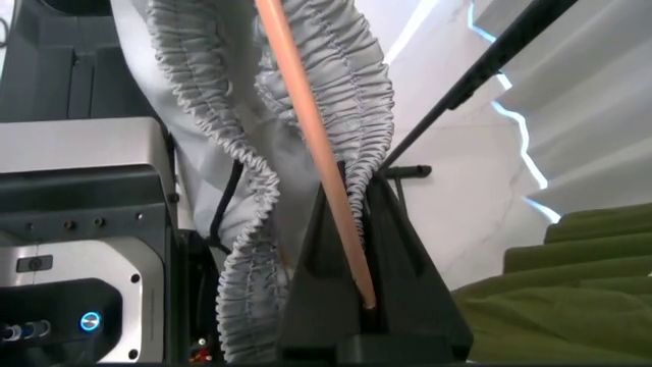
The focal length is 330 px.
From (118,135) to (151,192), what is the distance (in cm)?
6.1

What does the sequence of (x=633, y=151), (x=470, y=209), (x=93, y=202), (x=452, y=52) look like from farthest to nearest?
(x=452, y=52)
(x=470, y=209)
(x=633, y=151)
(x=93, y=202)

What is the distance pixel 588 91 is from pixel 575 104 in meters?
0.06

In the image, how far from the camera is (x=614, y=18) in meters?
0.94

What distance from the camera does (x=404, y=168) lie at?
45.34 inches

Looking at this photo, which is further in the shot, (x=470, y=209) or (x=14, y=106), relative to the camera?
(x=470, y=209)

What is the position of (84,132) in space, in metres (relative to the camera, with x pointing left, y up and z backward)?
(0.226, 0.049, -0.303)

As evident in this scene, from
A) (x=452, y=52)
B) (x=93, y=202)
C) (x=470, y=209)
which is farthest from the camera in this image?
(x=452, y=52)

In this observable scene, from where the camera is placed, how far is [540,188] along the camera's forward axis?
49.07 inches

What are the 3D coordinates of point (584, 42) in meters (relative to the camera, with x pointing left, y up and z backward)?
(-0.818, 0.448, -1.019)

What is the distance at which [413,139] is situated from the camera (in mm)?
853

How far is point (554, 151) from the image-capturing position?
46.30 inches

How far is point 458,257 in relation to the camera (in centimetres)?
111.5

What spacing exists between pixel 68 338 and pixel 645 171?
126.4cm

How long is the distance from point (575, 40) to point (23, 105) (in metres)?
1.37

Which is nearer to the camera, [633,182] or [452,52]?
[633,182]

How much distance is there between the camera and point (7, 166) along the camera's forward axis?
28.7 centimetres

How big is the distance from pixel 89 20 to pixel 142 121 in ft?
0.42

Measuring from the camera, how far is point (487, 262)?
1.13 m

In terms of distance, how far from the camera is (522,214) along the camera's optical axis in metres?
1.21

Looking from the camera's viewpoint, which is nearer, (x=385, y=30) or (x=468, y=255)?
(x=468, y=255)

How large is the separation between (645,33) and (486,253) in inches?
30.19

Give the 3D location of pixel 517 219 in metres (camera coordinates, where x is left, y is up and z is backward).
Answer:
(-0.710, -0.131, -1.203)
